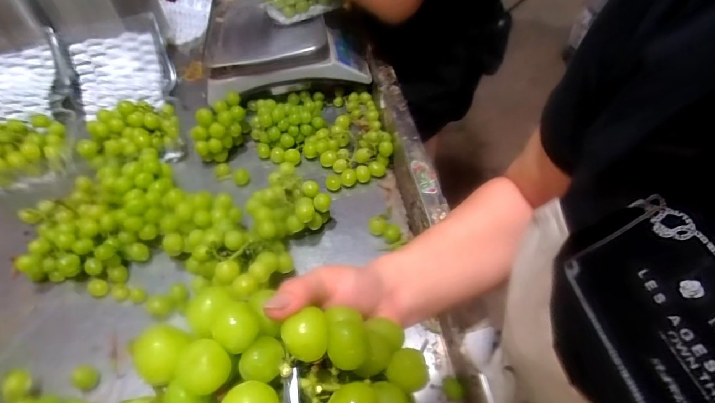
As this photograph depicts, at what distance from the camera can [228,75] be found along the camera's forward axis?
2.446 ft

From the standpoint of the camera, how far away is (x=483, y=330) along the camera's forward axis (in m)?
0.414

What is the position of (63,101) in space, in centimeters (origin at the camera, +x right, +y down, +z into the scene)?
(-53.7, -18.2, 70.7)

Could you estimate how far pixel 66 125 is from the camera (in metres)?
0.701

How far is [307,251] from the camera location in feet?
1.897

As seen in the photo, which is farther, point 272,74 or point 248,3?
point 248,3

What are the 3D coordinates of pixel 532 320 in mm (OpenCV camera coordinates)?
(97, 66, 217)

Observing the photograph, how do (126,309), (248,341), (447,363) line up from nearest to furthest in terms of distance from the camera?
(248,341) → (447,363) → (126,309)

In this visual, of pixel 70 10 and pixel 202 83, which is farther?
pixel 202 83

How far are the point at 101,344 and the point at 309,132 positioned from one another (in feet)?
1.490

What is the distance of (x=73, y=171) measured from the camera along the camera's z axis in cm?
73.1

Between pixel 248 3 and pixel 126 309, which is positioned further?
pixel 248 3

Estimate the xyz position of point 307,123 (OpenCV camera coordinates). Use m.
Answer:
(-0.090, -0.139, 0.703)

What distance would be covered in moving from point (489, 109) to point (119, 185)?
2222 mm

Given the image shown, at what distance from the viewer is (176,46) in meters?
0.976

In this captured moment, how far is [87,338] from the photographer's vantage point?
49.1 cm

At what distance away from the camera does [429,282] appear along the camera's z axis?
11.57 inches

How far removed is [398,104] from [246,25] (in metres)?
0.387

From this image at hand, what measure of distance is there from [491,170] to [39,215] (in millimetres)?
1860

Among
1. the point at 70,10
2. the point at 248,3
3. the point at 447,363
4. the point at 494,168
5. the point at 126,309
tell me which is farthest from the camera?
the point at 494,168

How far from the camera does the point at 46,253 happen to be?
1.817ft

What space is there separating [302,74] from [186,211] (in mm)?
374

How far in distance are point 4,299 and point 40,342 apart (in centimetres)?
10.4
